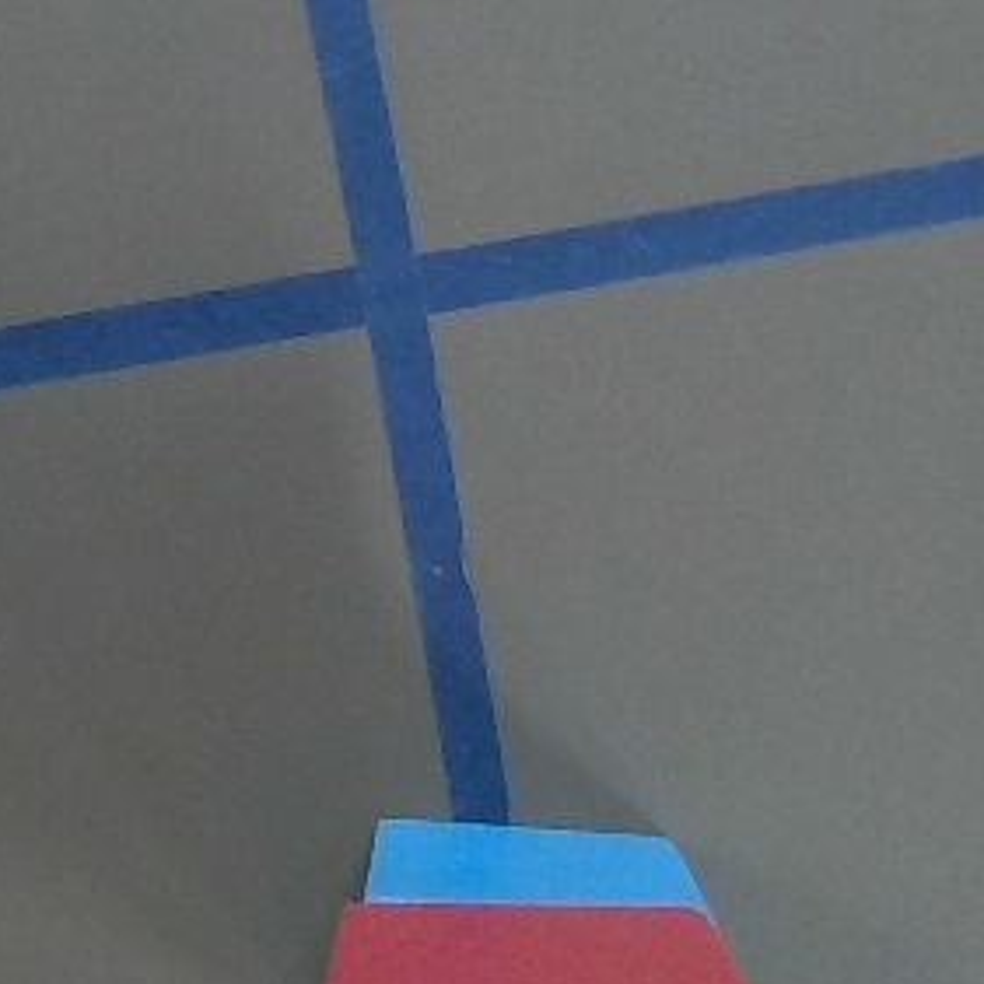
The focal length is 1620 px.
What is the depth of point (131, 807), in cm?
27.6
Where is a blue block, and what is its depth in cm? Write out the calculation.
Location: (425, 856)
Opposite edges: (373, 860), (688, 870)
Apparent span = √((688 - 373)² + (870 - 860)²) = 315 px
Physical span ≈ 5.0 cm
Depth = focal length × physical span / apparent span = 1620 × 5.0 / 315 = 25.7 cm
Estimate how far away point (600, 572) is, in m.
0.273
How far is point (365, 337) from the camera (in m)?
0.269
